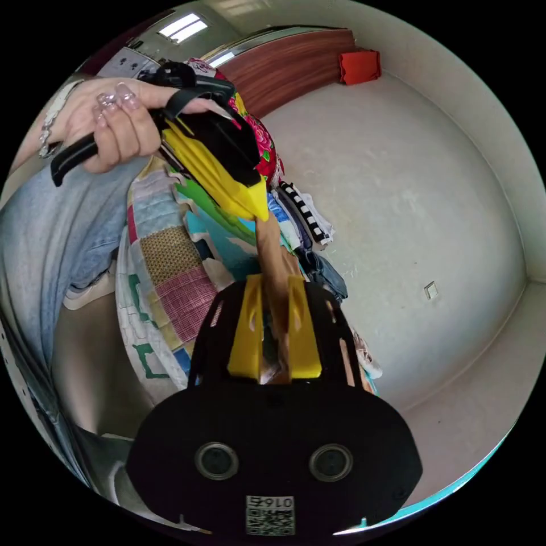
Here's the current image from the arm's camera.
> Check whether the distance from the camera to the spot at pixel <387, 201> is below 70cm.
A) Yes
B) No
B) No
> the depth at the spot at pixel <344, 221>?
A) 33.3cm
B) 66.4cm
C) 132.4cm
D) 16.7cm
C) 132.4cm
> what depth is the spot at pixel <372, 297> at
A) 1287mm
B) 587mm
A) 1287mm
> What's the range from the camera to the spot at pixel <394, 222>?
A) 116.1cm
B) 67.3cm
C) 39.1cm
A) 116.1cm
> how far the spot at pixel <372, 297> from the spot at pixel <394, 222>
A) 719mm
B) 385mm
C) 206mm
A) 719mm
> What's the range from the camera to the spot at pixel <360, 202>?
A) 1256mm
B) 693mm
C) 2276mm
A) 1256mm
